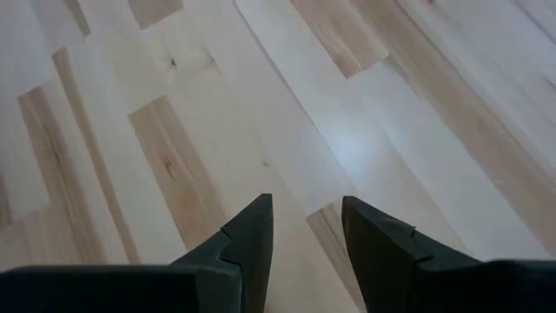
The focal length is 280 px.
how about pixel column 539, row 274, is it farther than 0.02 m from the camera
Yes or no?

Yes

